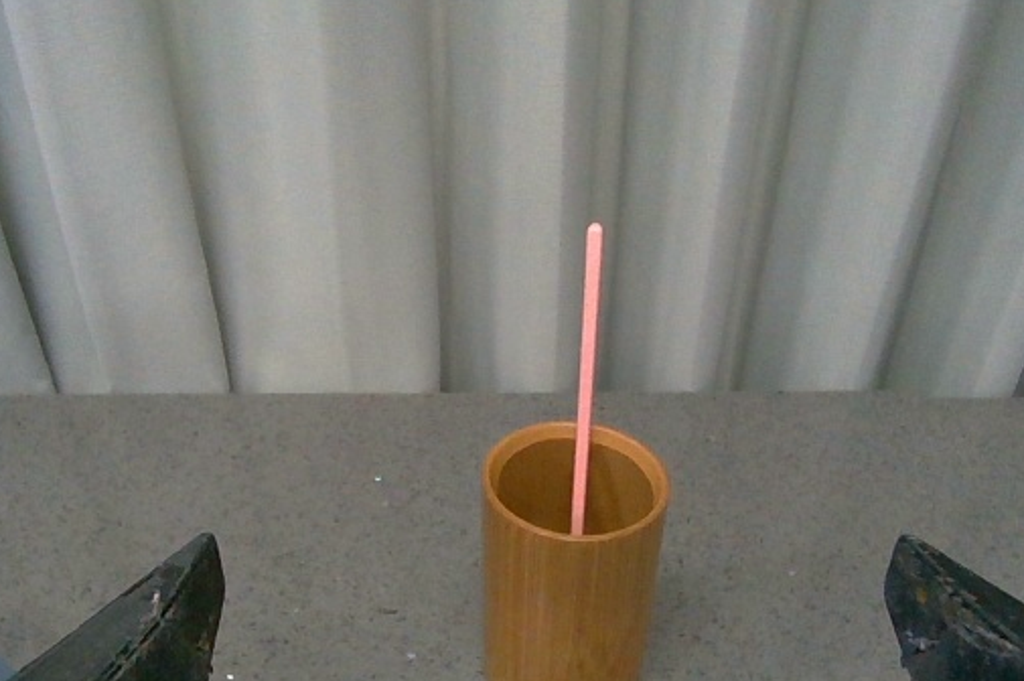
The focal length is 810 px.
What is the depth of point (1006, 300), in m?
0.608
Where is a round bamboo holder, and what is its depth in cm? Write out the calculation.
Location: (574, 611)
Edges: (483, 578), (655, 578)
Span in pixels = 655 - 483 = 172 px
Actual span ~ 7.6 cm
Depth = focal length * actual span / span in pixels = 810 * 7.6 / 172 = 35.8 cm
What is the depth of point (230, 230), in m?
0.600
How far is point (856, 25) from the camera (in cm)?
54.3
